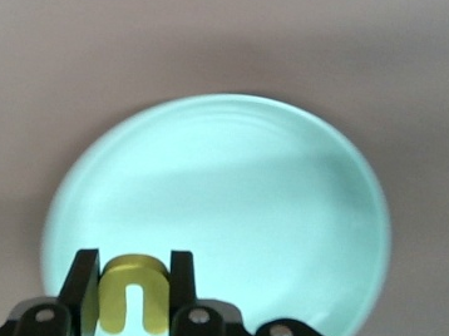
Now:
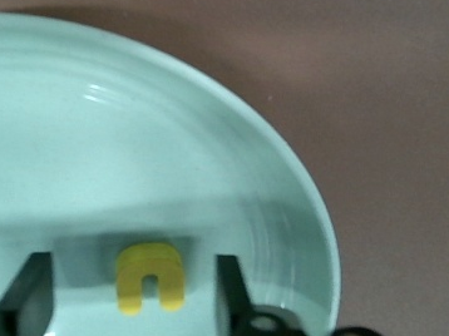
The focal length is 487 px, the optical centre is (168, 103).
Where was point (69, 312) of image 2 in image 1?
[236, 261]
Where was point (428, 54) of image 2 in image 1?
[419, 101]
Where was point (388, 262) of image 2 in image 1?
[415, 223]
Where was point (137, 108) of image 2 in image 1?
[277, 137]
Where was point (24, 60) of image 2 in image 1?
[224, 116]
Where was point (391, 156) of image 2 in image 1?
[408, 157]
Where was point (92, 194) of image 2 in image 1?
[252, 186]
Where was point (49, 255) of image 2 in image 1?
on the gripper
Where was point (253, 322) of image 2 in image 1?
on the gripper
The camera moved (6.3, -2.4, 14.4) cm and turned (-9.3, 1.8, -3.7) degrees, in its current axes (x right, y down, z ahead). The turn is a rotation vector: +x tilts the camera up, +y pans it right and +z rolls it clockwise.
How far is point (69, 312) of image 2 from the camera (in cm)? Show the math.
Match in image 1: (236, 261)
Lens distortion: small
Corrected for the turn = (236, 261) rotated by (9.3, -1.8, 3.7) degrees = (211, 180)
Shift in x = 211 − 69 = 142 px
Pixels from centre = 211 − 168 = 43 px
Depth = (focal length × move right − pixels from centre × move ahead) ÷ shift = (487 × 6.3 − 43 × 14.4) ÷ 142 = (3068.1 − 619.2) ÷ 142 = 2448.9 ÷ 142 = 17.2 cm
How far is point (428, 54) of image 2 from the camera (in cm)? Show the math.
Match in image 1: (419, 101)
Lens distortion: small
Corrected for the turn = (419, 101) rotated by (9.3, -1.8, 3.7) degrees = (405, 38)
Shift in x = 405 − 428 = -23 px
Pixels from centre = 405 − 168 = 237 px
Depth = (focal length × move right − pixels from centre × move ahead) ÷ shift = (487 × 6.3 − 237 × 14.4) ÷ (-23) = (3068.1 − 3412.8) ÷ (-23) = -344.7 ÷ (-23) = 15.0 cm
